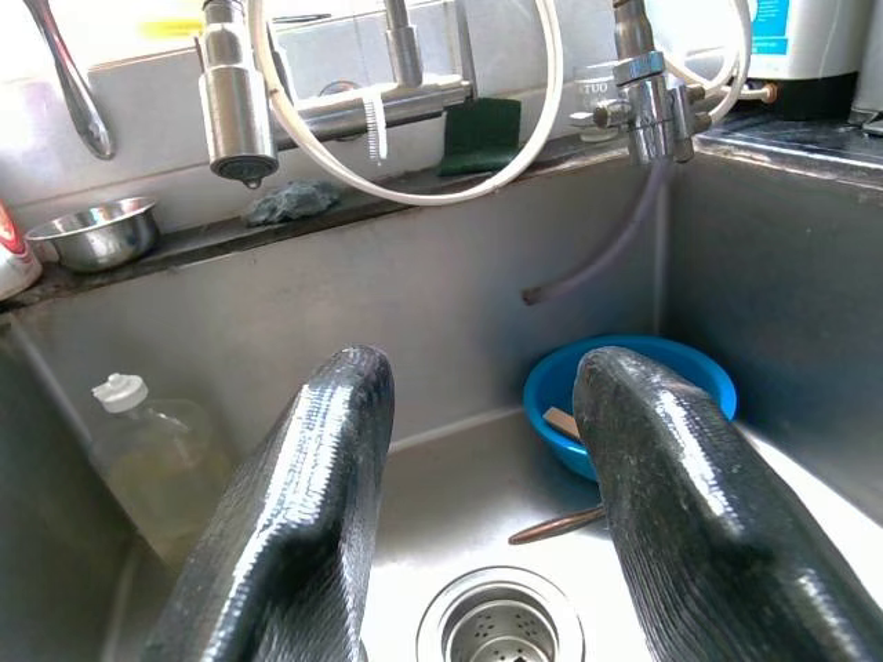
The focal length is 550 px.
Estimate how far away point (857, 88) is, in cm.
37.3
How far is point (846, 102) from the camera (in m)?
0.40
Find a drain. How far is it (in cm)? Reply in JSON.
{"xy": [494, 614], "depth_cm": 37.2}
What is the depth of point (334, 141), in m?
0.42
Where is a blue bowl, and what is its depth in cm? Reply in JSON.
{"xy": [549, 382], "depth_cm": 49.8}
